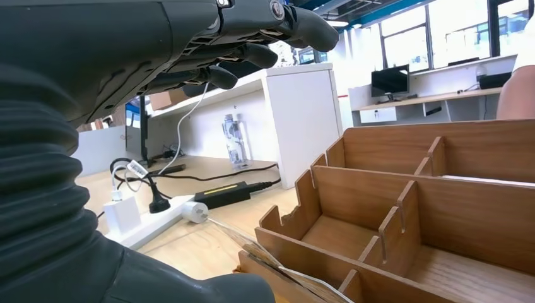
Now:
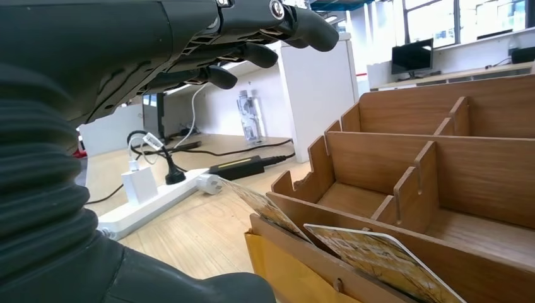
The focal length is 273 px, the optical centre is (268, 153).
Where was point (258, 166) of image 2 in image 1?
[245, 193]
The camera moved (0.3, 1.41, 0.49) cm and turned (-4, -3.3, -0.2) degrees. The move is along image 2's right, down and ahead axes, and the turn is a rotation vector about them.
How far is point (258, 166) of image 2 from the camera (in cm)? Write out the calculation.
In image 1: (245, 193)
Lens distortion: small
With the camera's turn undone = (245, 193) rotated by (4, 3.3, 0.2) degrees = (261, 174)
Parallax in y = 174 - 166 = 8 px, too small to triangulate
Depth by eye: about 53.3 cm
